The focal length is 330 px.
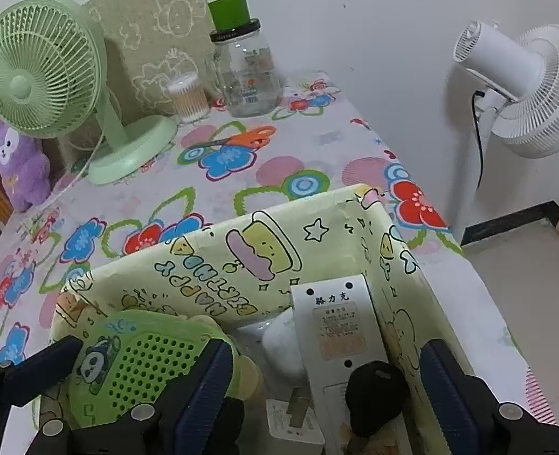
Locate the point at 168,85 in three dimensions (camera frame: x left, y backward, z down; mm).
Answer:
(190, -501, -238)

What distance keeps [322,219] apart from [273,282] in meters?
0.050

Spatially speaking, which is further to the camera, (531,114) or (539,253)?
(539,253)

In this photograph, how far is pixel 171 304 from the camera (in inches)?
7.71

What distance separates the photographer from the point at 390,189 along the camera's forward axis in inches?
12.01

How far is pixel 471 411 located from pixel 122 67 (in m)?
0.663

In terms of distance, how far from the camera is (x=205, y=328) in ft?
0.490

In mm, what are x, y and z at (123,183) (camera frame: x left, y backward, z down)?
(233, -454, -68)

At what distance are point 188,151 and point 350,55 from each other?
36.0cm

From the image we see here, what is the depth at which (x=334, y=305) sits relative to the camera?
177 millimetres

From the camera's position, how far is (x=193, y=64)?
0.543 metres

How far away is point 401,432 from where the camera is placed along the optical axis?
0.445 ft

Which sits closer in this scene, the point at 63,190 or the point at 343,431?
the point at 343,431

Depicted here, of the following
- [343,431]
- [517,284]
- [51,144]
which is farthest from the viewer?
[517,284]

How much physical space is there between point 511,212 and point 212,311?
3.929 ft

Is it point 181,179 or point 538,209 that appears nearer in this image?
point 181,179

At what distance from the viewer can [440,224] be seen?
260mm

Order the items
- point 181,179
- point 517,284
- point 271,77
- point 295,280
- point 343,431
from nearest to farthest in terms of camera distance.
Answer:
1. point 343,431
2. point 295,280
3. point 181,179
4. point 271,77
5. point 517,284

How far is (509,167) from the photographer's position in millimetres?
845

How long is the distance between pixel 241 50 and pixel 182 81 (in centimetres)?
12.9

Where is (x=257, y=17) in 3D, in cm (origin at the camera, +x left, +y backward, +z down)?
(5.0, -50.3, -37.2)

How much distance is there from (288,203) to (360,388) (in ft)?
0.330

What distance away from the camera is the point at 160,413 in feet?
0.240
